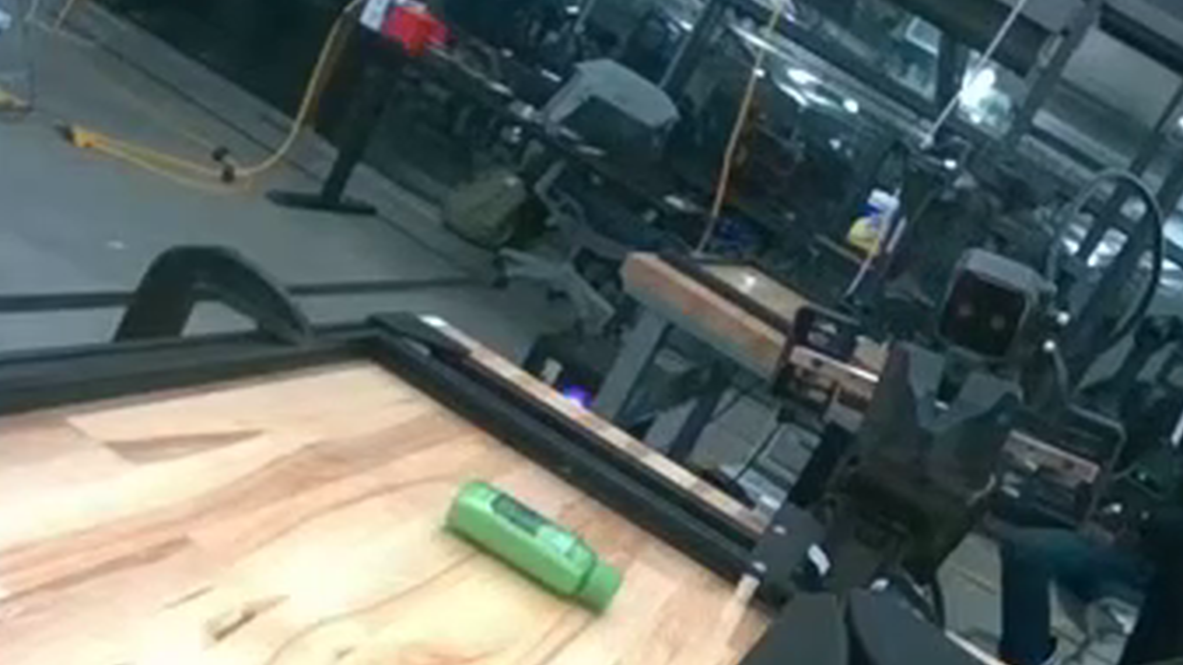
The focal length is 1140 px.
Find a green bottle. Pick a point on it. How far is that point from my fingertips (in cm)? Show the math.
Where the fingertips would meet: at (851, 622), depth: about 11.0 cm
Green bottle: at (495, 519), depth: about 60.3 cm
Ahead = object depth - fingertip depth = 60.3 - 11.0 = 49.3 cm
Right of the fingertips: about -14.3 cm
Down from the fingertips: about 3.2 cm
Total distance = sqrt(ahead^2 + right^2 + down^2) = sqrt(49.3^2 + (-14.3)^2 + 3.2^2) = 51.4 cm
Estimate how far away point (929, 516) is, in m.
0.737
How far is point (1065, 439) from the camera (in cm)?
60.0
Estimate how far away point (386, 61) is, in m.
4.523
